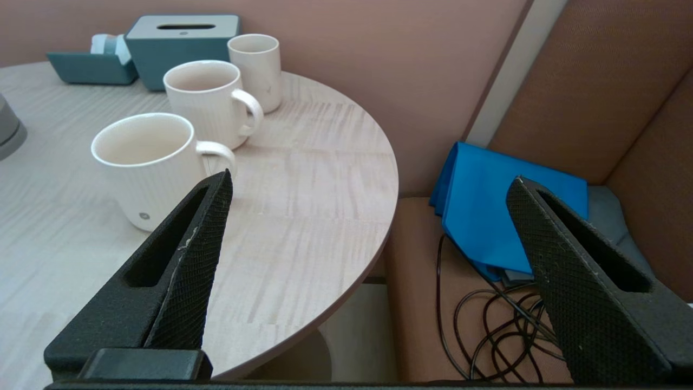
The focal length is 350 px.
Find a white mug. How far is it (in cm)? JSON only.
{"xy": [148, 150], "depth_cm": 36.7}
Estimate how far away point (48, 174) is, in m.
0.400
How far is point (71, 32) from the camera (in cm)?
63.8
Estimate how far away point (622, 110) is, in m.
0.627
